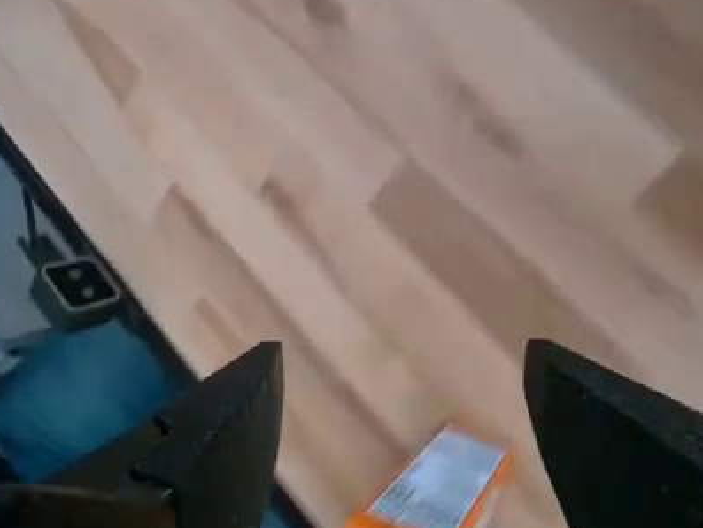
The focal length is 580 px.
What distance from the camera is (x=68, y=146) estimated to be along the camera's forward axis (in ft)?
1.48

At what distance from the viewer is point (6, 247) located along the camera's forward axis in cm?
187.1

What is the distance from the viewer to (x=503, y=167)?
29.9 centimetres

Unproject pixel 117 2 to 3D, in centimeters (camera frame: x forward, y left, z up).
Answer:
(40.6, 16.6, 18.5)

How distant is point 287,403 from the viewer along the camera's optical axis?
38.4 cm

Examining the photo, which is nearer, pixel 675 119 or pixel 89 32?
pixel 675 119

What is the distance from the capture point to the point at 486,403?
1.053 ft

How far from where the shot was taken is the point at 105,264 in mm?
447

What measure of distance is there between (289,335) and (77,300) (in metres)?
0.16

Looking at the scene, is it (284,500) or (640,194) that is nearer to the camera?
(640,194)

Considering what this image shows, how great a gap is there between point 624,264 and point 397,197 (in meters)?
0.12

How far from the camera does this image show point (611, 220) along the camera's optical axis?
27.9cm

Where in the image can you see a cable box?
[77, 286]

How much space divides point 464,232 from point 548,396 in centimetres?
22.5

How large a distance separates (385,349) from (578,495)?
0.26m

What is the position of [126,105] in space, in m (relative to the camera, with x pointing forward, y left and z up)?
(0.416, 0.163, 0.115)

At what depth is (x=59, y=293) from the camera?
0.40m

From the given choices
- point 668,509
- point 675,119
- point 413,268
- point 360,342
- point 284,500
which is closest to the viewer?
point 668,509
